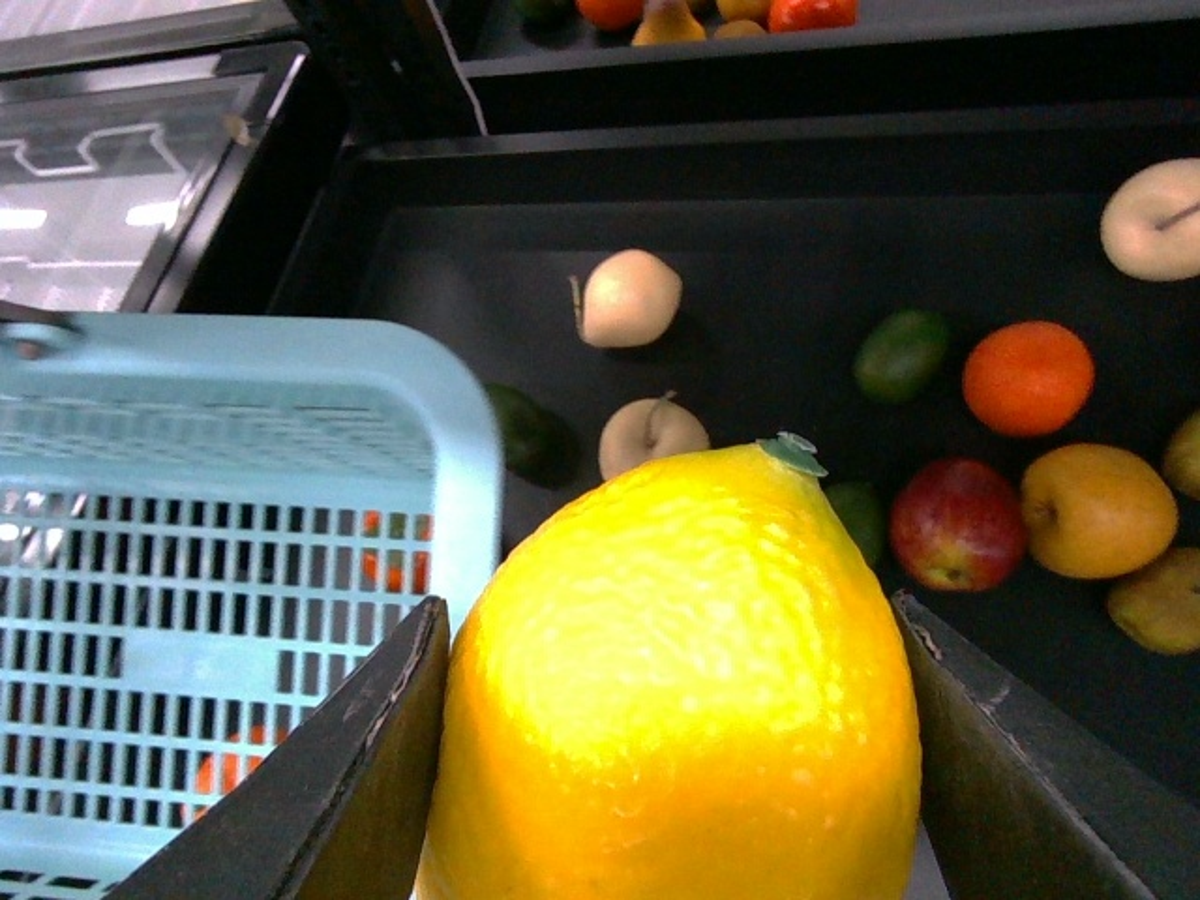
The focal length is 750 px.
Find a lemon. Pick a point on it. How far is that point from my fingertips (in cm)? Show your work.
Where the fingertips would meet: pixel (658, 626), depth ≈ 10.0 cm
Lemon: pixel (679, 677), depth ≈ 7.4 cm
Ahead = object depth − fingertip depth = 7.4 − 10.0 = -2.6 cm
Right of the fingertips ≈ 0.0 cm
Down from the fingertips ≈ -0.1 cm
Straight-line distance = √(ahead² + right² + down²) = √((-2.6)² + 0.0² + (-0.1)²) = 2.6 cm
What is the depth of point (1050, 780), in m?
0.066
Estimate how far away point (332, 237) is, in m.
0.723
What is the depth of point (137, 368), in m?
0.204
